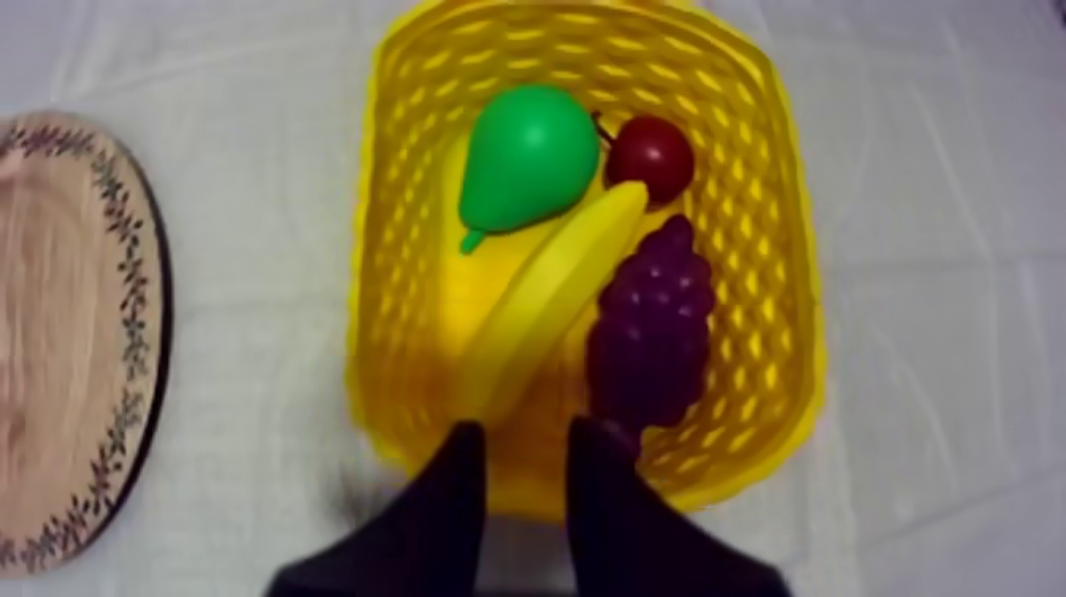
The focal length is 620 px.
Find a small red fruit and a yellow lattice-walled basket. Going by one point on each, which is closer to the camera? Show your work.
Small red fruit: pixel (652, 154), depth ≈ 29.6 cm
Yellow lattice-walled basket: pixel (793, 240), depth ≈ 24.2 cm
Compare the depths: 24.2 < 29.6
Answer: yellow lattice-walled basket
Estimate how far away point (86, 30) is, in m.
0.33
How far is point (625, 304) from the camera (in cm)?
27.7
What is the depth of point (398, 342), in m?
0.24
